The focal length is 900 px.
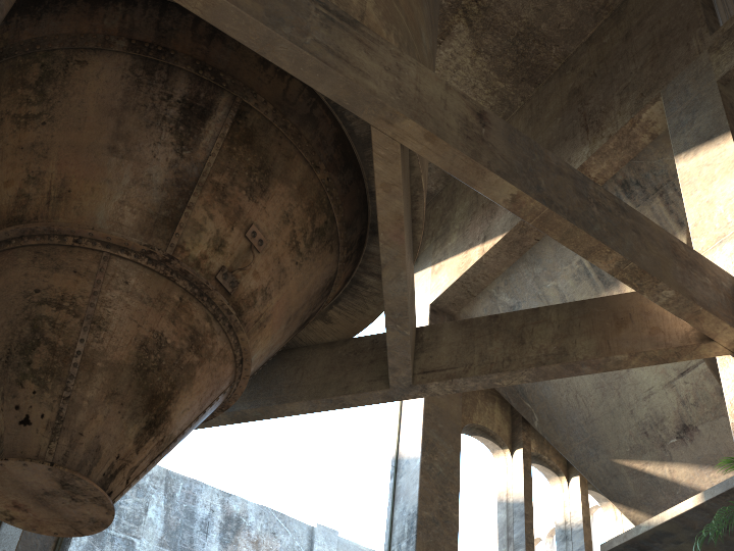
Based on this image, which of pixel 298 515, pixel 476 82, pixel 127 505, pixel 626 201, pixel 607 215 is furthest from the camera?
pixel 127 505

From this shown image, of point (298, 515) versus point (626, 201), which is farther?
point (298, 515)

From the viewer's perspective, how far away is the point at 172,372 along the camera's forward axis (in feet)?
17.7

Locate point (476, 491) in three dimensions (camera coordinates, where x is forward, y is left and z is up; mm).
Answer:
(29328, -3669, -7204)

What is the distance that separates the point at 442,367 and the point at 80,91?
3424 mm

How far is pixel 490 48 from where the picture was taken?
1171 cm

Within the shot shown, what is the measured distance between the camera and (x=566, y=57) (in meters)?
11.7

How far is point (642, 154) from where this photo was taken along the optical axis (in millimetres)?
9893

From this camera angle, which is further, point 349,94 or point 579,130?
point 579,130

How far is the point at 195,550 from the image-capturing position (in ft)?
158

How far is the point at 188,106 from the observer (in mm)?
5705

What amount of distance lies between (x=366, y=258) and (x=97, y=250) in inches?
97.5

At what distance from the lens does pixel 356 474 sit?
28.0 m

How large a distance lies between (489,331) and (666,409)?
3.45 meters

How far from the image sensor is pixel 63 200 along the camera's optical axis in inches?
212

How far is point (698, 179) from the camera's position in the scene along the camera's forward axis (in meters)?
8.11

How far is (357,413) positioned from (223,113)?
940 inches

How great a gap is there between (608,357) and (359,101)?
2858mm

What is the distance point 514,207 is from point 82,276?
107 inches

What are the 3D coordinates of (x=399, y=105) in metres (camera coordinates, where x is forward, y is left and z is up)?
(5.54, -0.20, 1.01)

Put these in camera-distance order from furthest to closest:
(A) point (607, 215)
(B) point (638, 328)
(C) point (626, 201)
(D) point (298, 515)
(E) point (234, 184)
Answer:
1. (D) point (298, 515)
2. (C) point (626, 201)
3. (B) point (638, 328)
4. (A) point (607, 215)
5. (E) point (234, 184)

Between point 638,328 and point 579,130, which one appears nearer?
point 638,328

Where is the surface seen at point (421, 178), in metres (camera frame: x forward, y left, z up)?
(6.63, -0.40, 0.70)
